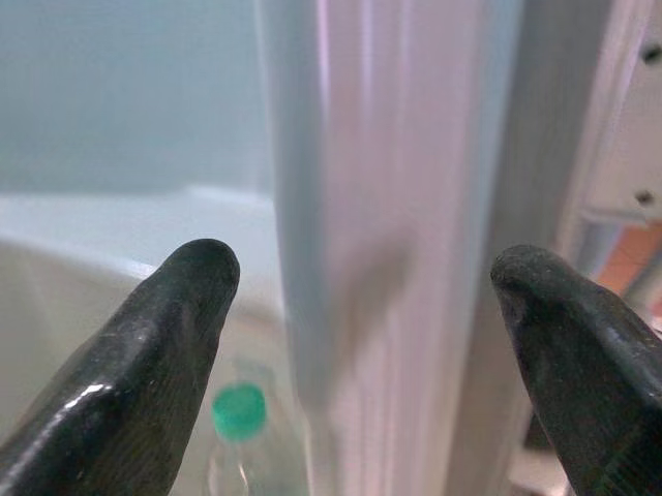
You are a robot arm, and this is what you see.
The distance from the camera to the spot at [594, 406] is 66 millimetres.
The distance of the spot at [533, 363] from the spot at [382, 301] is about 55 millimetres.
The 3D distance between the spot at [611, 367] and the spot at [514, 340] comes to 27 millimetres.
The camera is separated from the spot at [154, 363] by 60 millimetres.
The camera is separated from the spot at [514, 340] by 89 millimetres.
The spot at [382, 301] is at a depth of 131 millimetres.
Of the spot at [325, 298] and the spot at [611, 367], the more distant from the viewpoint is the spot at [325, 298].
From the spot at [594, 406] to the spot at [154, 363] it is 68 millimetres.
